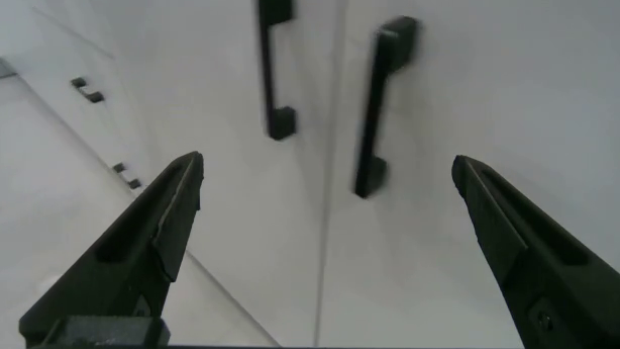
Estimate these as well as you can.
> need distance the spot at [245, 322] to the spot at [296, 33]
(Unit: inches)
26.7
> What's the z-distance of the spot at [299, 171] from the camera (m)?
0.286
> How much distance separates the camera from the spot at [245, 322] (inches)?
28.7
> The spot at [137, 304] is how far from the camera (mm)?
77
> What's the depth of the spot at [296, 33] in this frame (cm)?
21.3
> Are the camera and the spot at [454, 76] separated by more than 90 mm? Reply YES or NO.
YES
